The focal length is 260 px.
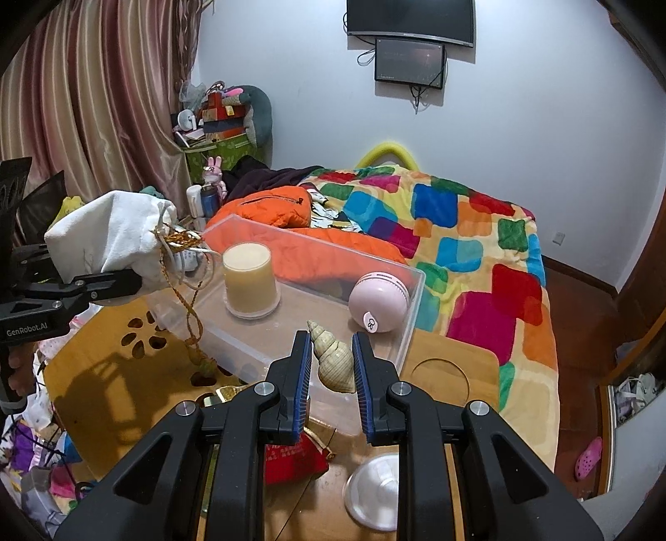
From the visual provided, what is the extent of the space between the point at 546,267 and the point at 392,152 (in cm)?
140.4

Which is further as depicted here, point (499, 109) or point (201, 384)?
point (499, 109)

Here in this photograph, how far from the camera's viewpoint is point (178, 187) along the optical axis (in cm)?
162.7

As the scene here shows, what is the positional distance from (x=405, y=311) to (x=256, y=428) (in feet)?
0.677

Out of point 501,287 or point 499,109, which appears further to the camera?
point 499,109

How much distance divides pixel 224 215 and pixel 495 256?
2.077 feet

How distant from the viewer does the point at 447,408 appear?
6.9 centimetres

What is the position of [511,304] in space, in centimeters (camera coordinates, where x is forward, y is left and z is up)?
(44.1, -38.9, -6.0)

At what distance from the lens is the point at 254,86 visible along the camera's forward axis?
4.644 feet

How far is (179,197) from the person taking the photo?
1.672 metres

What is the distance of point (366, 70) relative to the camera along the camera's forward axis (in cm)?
117.0

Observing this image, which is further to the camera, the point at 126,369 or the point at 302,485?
the point at 126,369

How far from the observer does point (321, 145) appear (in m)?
1.627

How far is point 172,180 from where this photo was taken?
1569 millimetres

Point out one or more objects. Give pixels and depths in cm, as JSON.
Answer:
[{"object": "bamboo bed table", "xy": [454, 375], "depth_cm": 24.0}, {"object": "pink round gadget", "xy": [379, 302], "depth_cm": 24.3}, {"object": "red pouch", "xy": [291, 458], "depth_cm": 14.8}, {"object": "cream candle jar", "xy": [250, 283], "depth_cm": 25.2}, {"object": "colourful blanket", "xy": [479, 258], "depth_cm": 55.2}, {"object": "round white lid", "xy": [375, 487], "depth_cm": 13.2}]

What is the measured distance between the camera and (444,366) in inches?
9.81

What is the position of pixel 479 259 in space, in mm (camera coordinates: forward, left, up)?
(548, -368, 40)

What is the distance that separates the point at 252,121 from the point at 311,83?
489mm
